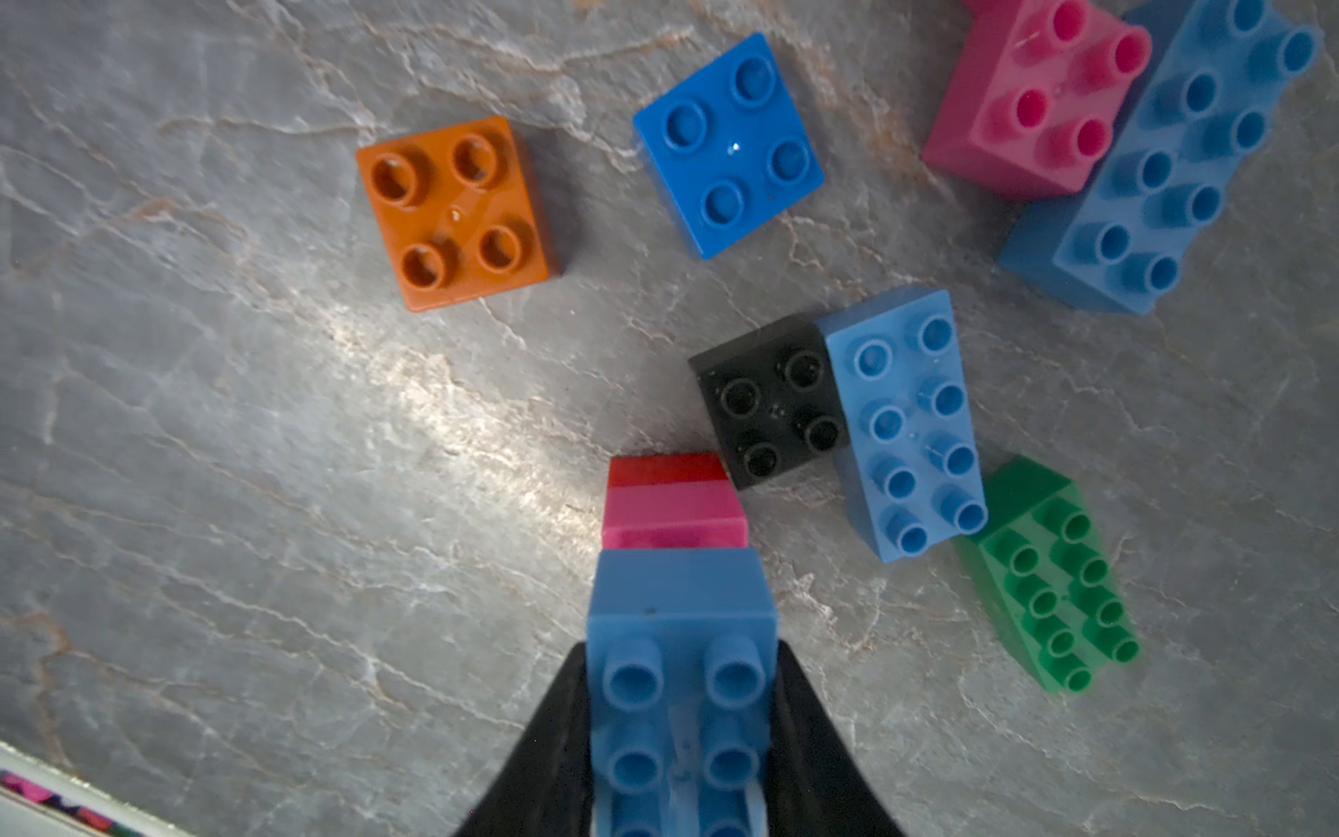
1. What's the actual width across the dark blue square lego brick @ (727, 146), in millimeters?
33 mm.
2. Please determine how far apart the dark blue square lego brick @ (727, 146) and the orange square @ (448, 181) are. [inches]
2.3 in.
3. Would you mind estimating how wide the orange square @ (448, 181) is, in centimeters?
3.2 cm.
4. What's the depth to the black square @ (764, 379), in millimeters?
114 mm.
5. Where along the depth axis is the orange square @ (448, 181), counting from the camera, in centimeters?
9.6 cm.
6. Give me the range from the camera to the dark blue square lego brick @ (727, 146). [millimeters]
100 mm.
